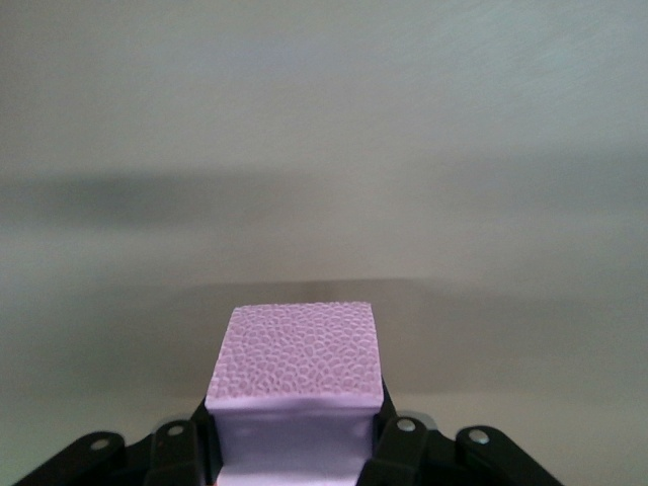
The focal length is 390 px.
> Could you estimate how far pixel (x=381, y=55) is from the camera? Round it.
about 0.19 metres
> need distance pixel (x=54, y=195) to pixel (x=191, y=357)
Round it.
about 0.12 metres
> Is pixel (x=191, y=357) further away from the camera than pixel (x=158, y=67)? Reply YES or NO.
YES
> Is pixel (x=159, y=446) more remote from the camera than pixel (x=310, y=285)? Reply YES or NO.
NO
> How much distance separates the camera from pixel (x=558, y=455)? Round it.
about 0.26 metres
> How far into the scene is pixel (x=54, y=195), counting from the camera? Round it.
about 0.22 metres
> Please determine how far apart pixel (x=158, y=67) and pixel (x=381, y=55) are. Round it.
about 0.11 metres
> What's the spatial distance between pixel (x=558, y=455) and pixel (x=159, y=446)? Round it.
about 0.26 metres
